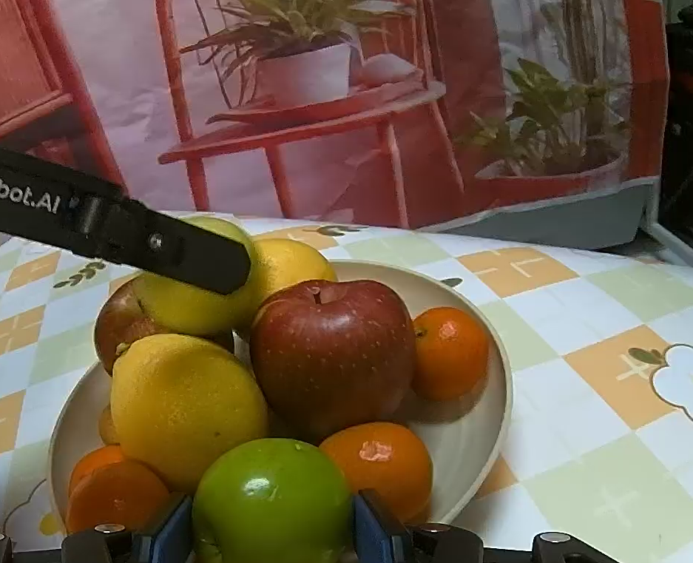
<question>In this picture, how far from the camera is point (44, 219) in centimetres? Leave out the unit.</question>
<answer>11.3</answer>
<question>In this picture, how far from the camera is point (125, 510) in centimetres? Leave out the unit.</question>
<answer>15.1</answer>
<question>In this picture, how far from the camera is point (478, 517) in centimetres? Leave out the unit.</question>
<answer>17.9</answer>
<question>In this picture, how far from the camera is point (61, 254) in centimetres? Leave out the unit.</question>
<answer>46.1</answer>
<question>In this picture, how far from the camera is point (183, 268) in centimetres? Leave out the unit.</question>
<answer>16.4</answer>
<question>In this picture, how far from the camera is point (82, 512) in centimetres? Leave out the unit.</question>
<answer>15.0</answer>
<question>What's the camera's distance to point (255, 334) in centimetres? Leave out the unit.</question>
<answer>19.7</answer>
